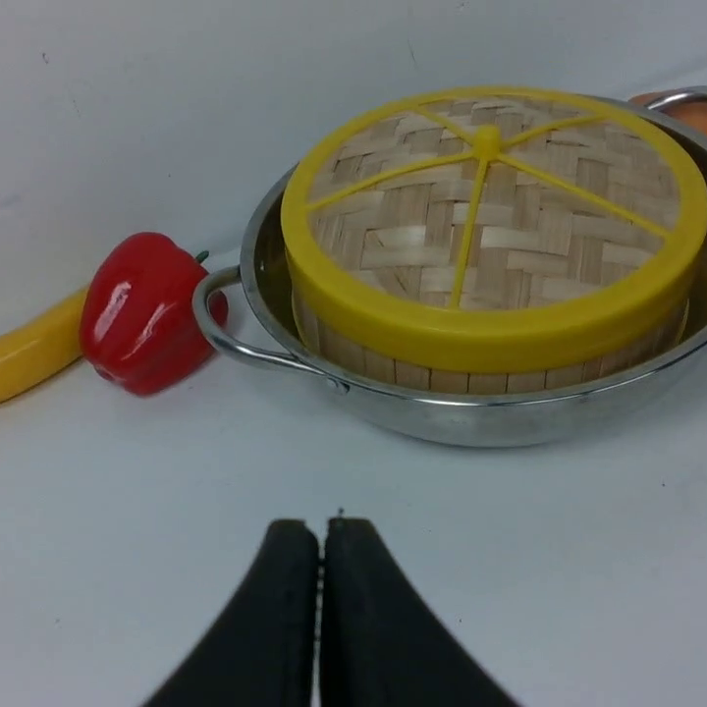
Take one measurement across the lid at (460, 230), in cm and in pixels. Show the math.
Real span ≈ 20.8 cm
Edge pixels: (283, 230), (705, 230)
Span in the image = 705 - 283 = 422 px
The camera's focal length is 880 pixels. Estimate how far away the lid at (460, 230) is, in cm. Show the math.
Depth = focal length × real span / span in the image = 880 × 20.8 / 422 = 43.4 cm
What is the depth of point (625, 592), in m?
0.394
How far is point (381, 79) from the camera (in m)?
0.587
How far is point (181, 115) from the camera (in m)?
0.550
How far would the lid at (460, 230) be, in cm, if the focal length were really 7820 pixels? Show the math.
Depth = focal length × real span / span in the image = 7820 × 20.8 / 422 = 385.4 cm
